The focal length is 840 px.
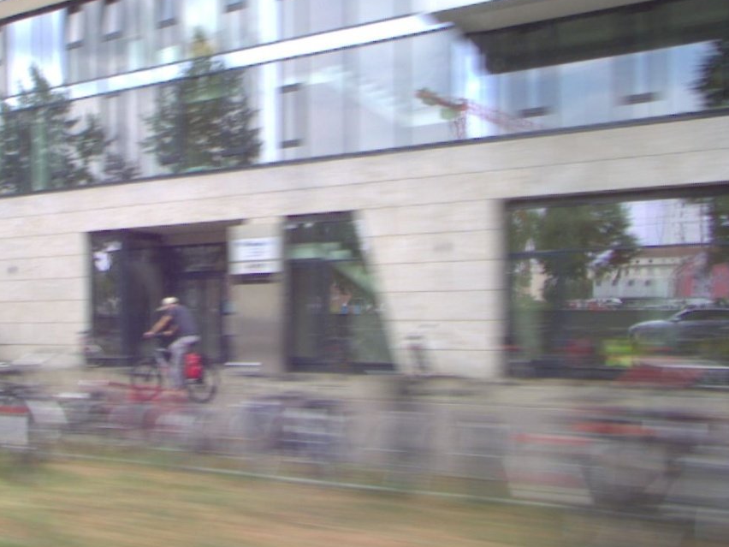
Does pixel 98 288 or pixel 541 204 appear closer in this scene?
pixel 541 204

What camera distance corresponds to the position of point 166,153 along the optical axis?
904 inches

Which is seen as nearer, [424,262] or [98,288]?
[424,262]

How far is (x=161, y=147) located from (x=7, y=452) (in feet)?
48.7

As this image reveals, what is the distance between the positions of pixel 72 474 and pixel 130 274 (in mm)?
15668

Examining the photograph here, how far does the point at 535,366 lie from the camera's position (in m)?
17.7

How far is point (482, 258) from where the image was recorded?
60.9 ft

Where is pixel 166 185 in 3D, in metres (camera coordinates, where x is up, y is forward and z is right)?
(2.24, 21.51, -5.13)

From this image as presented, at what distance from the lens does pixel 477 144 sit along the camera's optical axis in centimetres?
1867

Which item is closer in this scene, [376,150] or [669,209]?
[669,209]

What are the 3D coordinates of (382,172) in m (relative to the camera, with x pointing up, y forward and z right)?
(2.16, 19.42, 0.32)

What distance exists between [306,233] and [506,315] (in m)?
5.70

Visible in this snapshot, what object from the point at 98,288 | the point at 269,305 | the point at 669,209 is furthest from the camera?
the point at 98,288

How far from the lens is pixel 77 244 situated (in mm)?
22532

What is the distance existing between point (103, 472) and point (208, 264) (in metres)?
16.6

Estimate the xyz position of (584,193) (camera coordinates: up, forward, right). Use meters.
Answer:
(1.50, 17.97, 4.21)

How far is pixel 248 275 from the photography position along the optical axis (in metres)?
19.8

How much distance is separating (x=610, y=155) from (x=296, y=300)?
7630 millimetres

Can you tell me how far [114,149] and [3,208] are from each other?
4.76 metres

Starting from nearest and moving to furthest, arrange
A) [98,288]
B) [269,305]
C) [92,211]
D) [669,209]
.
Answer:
[669,209]
[269,305]
[92,211]
[98,288]

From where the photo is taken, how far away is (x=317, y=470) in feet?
24.0

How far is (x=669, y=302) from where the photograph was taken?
1783 cm

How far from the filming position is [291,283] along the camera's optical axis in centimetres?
2035
